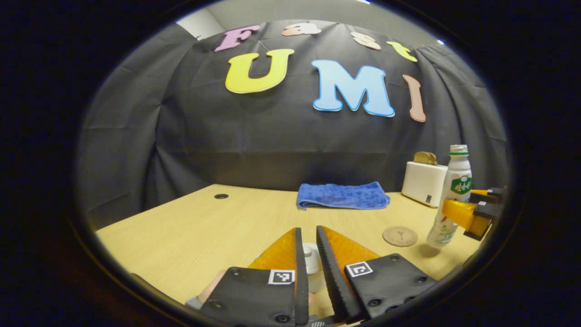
The wooden table at (190, 236) closer than the folded blue towel at (342, 195)?
Answer:
yes
Relative to the round cork coaster at (400, 236), how far back does the point at (234, 175) sit?
Answer:
about 43.9 cm
Depth of the point at (216, 70) from the viewer?
Answer:
about 57.1 cm
Depth comparison between the point at (367, 170) and the point at (258, 243): which is farther?
Answer:
the point at (367, 170)
The wooden table at (190, 236) is how far from the round cork coaster at (400, 236)?
Answer:
about 46.4 cm
What is the direct line distance between the folded blue towel at (342, 195) and the point at (258, 243)?
Answer:
about 34.1 cm
how far away is the point at (314, 125) from the camera in this shot
Answer:
about 55.6 cm
